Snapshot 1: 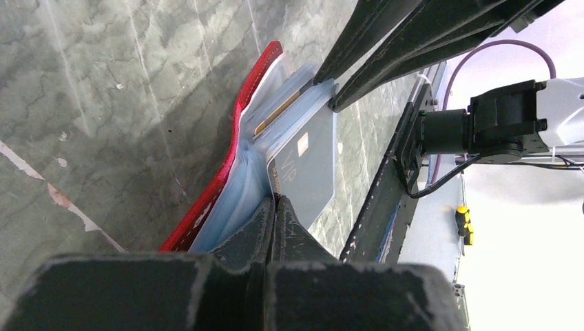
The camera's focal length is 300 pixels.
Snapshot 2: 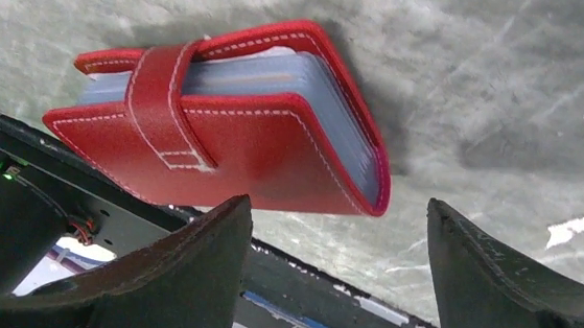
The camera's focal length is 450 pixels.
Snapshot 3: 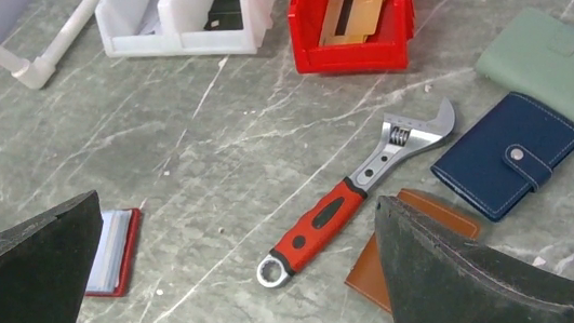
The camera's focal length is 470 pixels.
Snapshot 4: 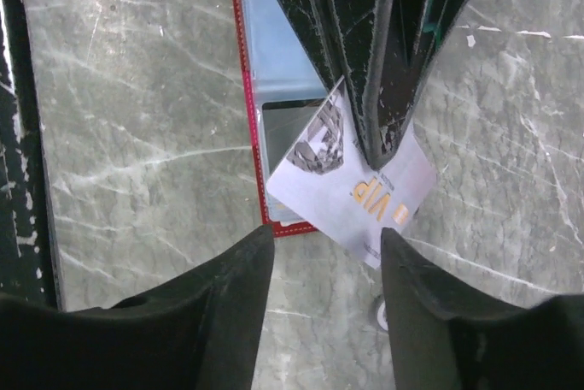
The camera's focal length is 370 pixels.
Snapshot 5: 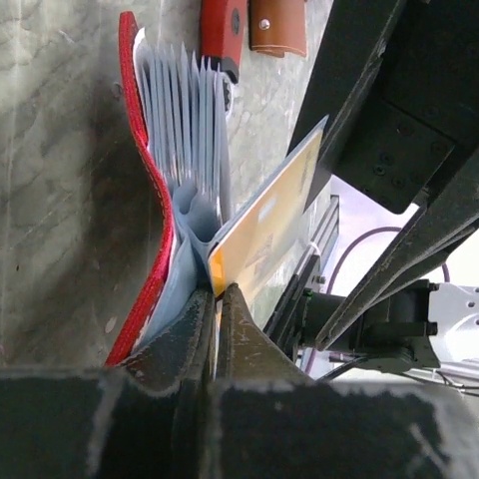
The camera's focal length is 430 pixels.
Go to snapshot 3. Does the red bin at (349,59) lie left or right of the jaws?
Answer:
right
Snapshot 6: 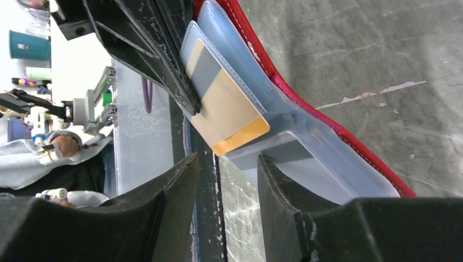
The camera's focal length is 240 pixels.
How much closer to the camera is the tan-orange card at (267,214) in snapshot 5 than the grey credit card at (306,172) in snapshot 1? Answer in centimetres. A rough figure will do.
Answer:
3 centimetres
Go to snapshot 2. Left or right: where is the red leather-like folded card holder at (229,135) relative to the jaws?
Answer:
left
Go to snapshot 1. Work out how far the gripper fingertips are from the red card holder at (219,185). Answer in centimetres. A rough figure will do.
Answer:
about 4 centimetres
